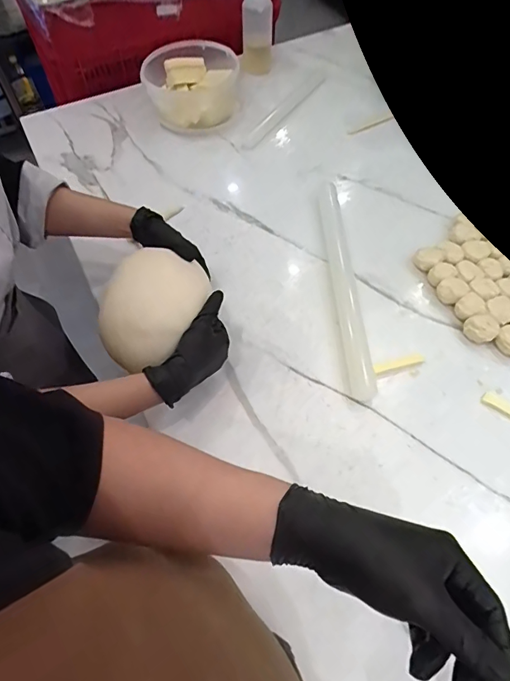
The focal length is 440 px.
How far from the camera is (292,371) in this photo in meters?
0.648

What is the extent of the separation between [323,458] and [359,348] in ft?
0.565

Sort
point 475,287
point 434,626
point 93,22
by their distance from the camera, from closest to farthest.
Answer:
point 434,626, point 475,287, point 93,22

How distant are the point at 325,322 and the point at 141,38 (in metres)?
0.785

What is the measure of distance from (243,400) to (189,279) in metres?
0.180

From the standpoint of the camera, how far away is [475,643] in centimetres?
25.9

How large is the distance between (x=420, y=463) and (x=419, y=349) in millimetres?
168

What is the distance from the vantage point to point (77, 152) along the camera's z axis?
0.871 m

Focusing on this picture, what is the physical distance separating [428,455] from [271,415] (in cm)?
21.2

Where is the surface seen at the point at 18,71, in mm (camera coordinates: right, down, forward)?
(-1058, -1201, 1950)

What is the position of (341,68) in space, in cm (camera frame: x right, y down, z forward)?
(20.4, -64.6, 104.8)

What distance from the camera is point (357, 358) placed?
64.3cm

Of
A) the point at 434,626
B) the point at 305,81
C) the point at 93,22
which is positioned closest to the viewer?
the point at 434,626

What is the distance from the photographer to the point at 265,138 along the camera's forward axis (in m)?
0.906

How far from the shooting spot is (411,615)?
10.77 inches

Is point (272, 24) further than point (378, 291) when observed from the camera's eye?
Yes

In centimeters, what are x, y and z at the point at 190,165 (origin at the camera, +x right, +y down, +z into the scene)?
(-13.1, -35.5, 89.1)

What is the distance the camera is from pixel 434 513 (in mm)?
540

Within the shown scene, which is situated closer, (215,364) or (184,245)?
(215,364)

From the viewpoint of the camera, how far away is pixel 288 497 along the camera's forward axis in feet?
1.046

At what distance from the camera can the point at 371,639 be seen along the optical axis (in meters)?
0.479

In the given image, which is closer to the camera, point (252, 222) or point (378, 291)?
point (378, 291)

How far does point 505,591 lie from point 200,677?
425 mm
